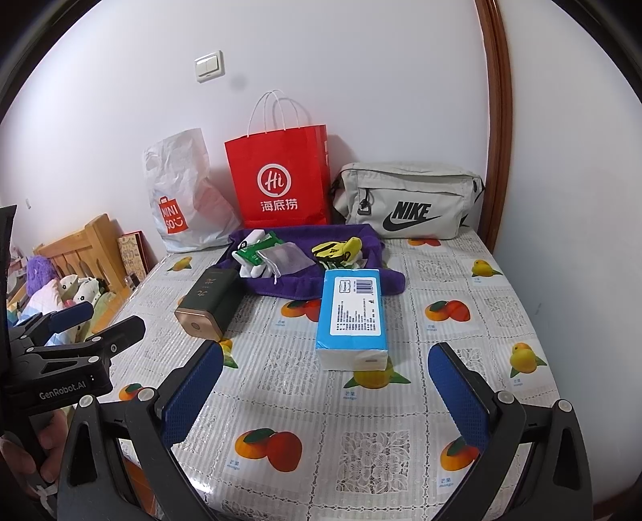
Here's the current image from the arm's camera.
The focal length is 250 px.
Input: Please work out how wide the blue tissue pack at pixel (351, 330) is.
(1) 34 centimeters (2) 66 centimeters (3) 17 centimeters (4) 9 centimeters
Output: 4
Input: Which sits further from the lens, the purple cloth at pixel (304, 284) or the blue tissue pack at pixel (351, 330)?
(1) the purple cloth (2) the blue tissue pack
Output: 1
